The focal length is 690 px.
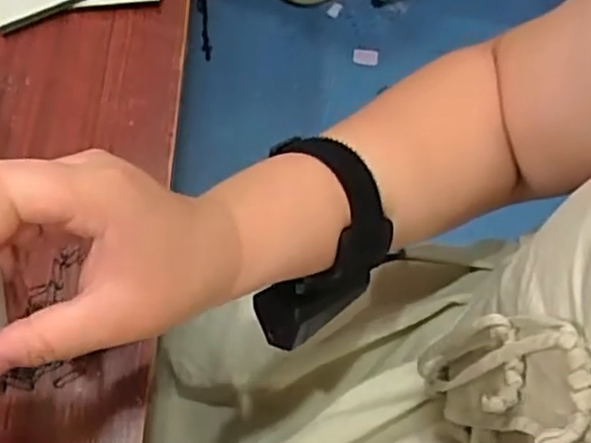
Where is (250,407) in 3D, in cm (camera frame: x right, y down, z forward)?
(-3.7, 14.7, 54.5)

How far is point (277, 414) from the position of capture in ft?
1.749

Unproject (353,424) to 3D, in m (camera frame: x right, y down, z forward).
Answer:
(0.034, 0.123, 0.427)

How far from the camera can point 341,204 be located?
13.41 inches

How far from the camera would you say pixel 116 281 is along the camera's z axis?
10.08 inches

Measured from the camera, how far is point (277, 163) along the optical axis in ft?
1.132

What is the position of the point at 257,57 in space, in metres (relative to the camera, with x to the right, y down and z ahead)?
(-0.077, -0.320, 1.354)

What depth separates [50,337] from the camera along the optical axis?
0.251 meters

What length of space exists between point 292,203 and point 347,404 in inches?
6.70

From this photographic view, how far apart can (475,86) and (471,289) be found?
13.7cm

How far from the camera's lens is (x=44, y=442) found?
13.45 inches

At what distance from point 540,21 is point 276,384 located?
1.015ft

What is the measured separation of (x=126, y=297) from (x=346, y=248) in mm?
135

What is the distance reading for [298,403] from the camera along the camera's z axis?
0.526 meters

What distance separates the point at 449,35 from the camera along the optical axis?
1.507 meters

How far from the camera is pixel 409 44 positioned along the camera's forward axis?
1473 mm

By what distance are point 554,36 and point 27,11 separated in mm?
324

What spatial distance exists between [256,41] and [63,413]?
1112mm
